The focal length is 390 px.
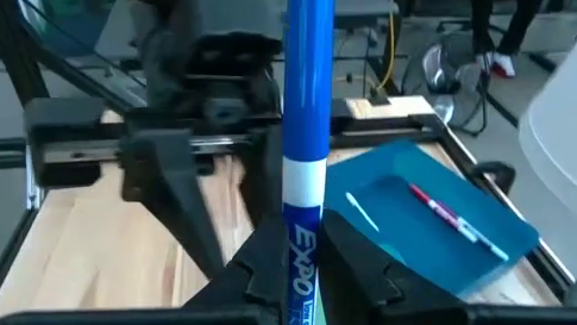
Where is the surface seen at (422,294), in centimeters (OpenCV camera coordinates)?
(2.1, 2.1, 6.3)

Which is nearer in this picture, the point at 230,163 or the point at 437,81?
the point at 230,163

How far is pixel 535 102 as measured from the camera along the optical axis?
0.978ft

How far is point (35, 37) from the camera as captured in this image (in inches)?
21.31

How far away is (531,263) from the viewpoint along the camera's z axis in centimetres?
54.9

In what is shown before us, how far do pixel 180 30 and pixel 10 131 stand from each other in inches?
98.58

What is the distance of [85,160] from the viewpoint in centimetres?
19.5

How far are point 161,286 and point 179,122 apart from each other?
37.0 cm

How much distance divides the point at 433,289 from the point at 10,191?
2.162 meters

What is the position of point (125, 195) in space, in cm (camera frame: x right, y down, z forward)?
(-8.7, 1.8, 20.2)

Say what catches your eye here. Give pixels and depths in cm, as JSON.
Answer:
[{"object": "upright blue marker", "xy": [307, 124], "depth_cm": 8.5}]

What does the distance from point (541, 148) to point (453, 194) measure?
35.8cm

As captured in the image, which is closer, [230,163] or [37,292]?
[37,292]

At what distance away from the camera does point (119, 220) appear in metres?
0.580

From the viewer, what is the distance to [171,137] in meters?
0.180

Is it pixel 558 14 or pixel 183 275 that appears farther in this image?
pixel 558 14

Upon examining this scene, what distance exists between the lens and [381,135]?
2.539ft

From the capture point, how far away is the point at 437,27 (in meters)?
3.465
